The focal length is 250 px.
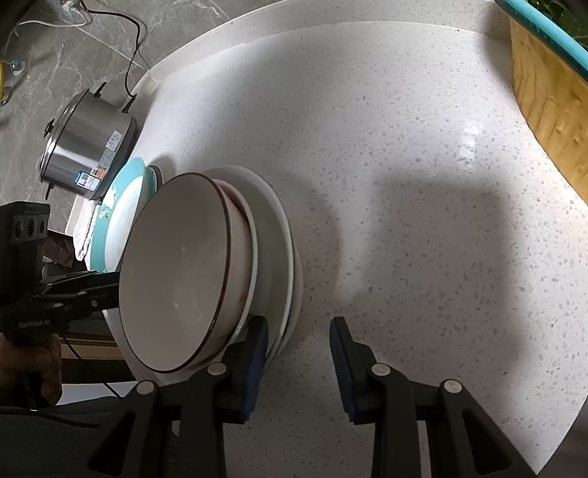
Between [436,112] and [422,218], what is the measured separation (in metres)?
0.099

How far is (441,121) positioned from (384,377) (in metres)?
0.188

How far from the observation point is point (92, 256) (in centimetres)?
31.0

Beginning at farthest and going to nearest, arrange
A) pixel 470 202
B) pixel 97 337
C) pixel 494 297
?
pixel 97 337, pixel 470 202, pixel 494 297

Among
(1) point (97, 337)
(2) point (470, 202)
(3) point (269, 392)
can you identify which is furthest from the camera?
(1) point (97, 337)

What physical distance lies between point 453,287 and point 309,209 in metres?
0.118

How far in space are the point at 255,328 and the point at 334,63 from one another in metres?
0.283

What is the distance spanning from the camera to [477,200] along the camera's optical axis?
0.420 feet

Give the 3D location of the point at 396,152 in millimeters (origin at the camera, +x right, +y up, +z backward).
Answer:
(77, 66, -165)

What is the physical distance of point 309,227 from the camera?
18.1cm

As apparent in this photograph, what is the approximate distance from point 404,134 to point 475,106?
3.08 inches

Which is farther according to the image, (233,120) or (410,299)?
(233,120)

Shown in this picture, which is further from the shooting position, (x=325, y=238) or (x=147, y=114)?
(x=147, y=114)

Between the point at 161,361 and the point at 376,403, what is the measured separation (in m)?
0.120

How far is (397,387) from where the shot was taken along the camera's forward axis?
6.2cm

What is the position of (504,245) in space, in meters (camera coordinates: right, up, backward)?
(0.135, -0.001, -0.113)

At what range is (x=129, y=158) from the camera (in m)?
0.469

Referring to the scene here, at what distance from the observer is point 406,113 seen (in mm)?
170

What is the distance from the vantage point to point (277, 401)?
15.1cm

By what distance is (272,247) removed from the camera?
128 mm

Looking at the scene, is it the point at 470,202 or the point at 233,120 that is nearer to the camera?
the point at 470,202

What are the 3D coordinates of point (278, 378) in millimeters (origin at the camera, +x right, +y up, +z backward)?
(-12, -102, -157)

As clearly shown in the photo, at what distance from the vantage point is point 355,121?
0.191m
